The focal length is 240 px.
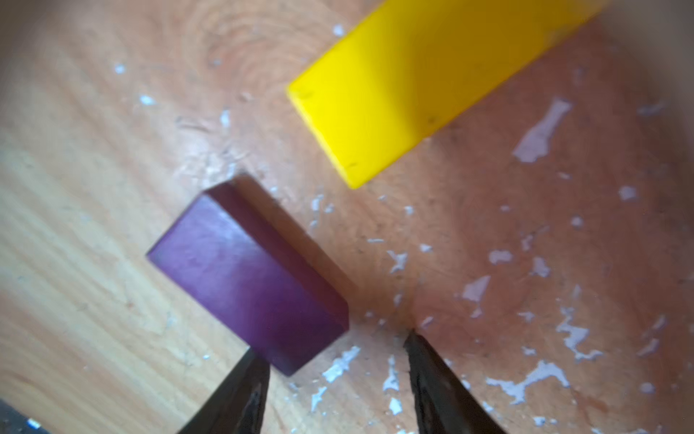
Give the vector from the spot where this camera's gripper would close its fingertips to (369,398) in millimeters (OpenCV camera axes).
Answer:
(12, 25, 12)

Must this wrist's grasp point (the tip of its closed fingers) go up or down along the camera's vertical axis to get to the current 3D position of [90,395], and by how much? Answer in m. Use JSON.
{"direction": "down", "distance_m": 0.022}

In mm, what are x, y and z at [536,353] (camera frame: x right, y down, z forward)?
(82, 55, 102)

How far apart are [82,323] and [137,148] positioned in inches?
2.80

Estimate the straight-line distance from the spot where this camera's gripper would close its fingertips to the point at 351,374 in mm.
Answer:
16

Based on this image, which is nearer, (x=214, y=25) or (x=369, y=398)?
(x=214, y=25)

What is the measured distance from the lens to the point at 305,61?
0.071 m

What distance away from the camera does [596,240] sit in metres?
0.088

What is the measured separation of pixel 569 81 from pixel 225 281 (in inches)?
4.63

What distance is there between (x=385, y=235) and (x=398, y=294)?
0.075ft

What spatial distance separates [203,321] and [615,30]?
0.161m

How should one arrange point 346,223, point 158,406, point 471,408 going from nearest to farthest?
point 471,408
point 346,223
point 158,406

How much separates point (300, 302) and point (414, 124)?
0.057 metres

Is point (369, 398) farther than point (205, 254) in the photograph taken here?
Yes

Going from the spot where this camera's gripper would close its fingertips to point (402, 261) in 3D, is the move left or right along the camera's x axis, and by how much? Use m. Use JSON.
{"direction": "right", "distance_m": 0.022}

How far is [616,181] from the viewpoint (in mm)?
82

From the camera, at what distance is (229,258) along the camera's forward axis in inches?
2.74

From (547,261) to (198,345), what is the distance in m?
0.138

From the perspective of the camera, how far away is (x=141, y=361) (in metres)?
0.099

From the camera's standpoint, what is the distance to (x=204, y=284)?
0.072 metres

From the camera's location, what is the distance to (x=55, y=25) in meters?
0.067

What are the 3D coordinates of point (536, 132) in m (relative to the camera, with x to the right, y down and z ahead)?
(0.063, -0.024, 0.078)

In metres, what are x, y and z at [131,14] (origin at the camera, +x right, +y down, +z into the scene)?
(-0.058, -0.051, 0.067)

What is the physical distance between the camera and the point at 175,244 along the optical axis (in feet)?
0.224

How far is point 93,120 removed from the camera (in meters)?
0.074

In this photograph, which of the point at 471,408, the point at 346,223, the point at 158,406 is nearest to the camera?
the point at 471,408

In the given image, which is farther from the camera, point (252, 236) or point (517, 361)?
point (517, 361)
